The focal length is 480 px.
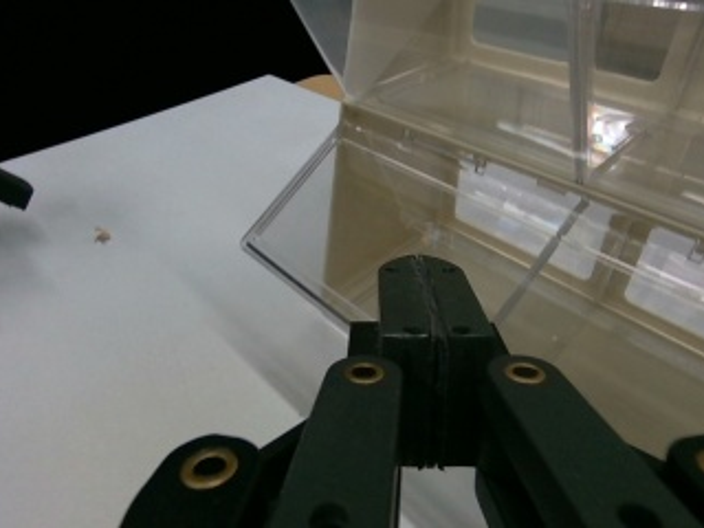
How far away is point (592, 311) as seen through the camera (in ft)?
0.917

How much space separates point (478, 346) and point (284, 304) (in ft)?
0.820

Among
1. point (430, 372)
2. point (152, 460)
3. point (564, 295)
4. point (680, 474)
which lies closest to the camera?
point (680, 474)

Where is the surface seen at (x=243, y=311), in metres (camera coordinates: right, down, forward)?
(-0.071, 0.031, 0.318)

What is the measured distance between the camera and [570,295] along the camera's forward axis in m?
0.280

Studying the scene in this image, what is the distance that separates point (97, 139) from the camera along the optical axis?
539 millimetres

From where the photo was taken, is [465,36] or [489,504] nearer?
[489,504]

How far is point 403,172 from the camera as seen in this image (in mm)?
271

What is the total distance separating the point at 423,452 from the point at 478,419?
1.1cm

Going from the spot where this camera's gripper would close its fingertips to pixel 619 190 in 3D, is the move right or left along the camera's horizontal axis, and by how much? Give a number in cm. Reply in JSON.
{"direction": "right", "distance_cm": 9.8}

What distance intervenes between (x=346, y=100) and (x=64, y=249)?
27.0 cm

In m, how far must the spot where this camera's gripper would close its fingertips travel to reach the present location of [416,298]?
0.016

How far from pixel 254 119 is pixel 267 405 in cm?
38.7

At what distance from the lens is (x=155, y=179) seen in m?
0.462

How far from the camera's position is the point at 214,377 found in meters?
0.278

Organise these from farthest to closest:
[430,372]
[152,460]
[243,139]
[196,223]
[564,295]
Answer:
[243,139]
[196,223]
[564,295]
[152,460]
[430,372]

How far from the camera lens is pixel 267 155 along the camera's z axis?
0.486 m

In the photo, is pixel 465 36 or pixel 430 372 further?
pixel 465 36

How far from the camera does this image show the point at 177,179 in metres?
0.460

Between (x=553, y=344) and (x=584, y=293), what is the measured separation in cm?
3.8

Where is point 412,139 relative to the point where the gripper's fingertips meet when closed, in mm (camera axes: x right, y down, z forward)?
(17, -71, 136)

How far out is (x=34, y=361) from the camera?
296 millimetres

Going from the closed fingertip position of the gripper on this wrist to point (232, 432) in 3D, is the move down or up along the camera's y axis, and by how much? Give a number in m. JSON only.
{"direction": "down", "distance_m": 0.081}

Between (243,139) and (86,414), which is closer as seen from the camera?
(86,414)

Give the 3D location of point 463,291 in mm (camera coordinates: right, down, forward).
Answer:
(24, 6, 100)

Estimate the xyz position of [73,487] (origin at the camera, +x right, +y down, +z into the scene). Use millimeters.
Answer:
(-133, 107, 234)

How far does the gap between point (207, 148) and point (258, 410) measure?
0.331 meters
